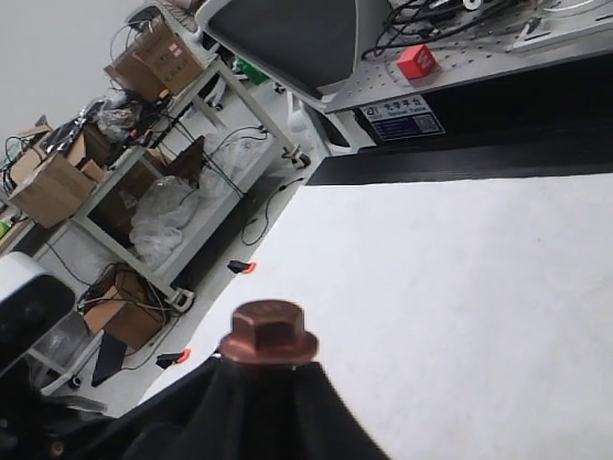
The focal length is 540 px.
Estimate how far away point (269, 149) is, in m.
2.68
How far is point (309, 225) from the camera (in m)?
0.76
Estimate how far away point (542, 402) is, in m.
0.38
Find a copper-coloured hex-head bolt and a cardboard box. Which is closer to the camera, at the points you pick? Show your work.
Copper-coloured hex-head bolt: pixel (268, 335), depth ≈ 10.2 cm
Cardboard box: pixel (158, 61), depth ≈ 223.3 cm
Compare the depths: 10.2 < 223.3
Answer: copper-coloured hex-head bolt
